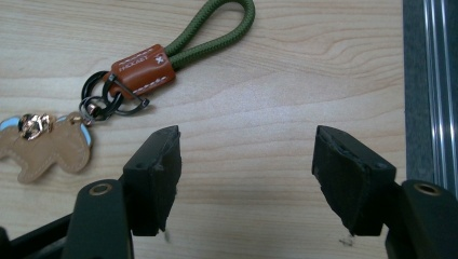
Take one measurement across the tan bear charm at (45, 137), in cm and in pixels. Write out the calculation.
Real size ≈ 3.3 cm
Edges: (45, 113), (46, 169)
Size in pixels = √((46 - 45)² + (169 - 113)²) = 56 px
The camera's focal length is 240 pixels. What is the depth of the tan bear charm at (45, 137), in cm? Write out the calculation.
Depth = focal length · real size / size in pixels = 240 · 3.3 / 56 = 14.1 cm
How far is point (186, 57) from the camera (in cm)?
14.2
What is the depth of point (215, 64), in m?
0.151
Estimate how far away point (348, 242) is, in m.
0.142
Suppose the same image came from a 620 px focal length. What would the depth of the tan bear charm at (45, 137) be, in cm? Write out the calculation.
Depth = focal length · real size / size in pixels = 620 · 3.3 / 56 = 36.5 cm
